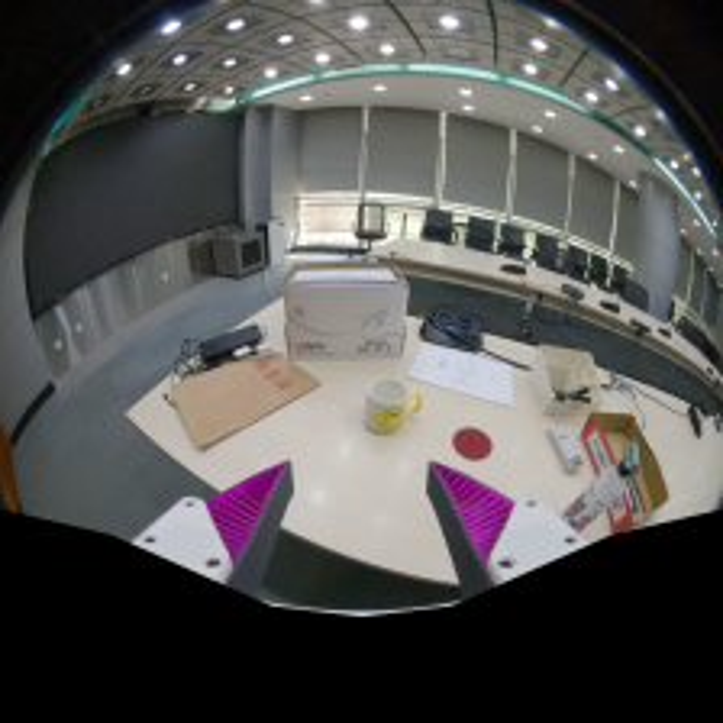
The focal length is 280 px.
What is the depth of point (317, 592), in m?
0.61
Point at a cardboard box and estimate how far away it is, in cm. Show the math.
Position in the image: (334, 311)
Opposite edges: (285, 311), (405, 311)
Apparent size = 405 - 285 = 120 px
Physical size ≈ 31.0 cm
Distance from the camera = focal length * physical size / apparent size = 280 * 31.0 / 120 = 72.3 cm
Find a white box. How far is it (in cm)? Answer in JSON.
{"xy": [553, 366], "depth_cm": 65.7}
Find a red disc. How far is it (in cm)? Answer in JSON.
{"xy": [476, 447], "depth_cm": 54.7}
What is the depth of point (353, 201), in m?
4.54
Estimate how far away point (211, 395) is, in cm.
63.0
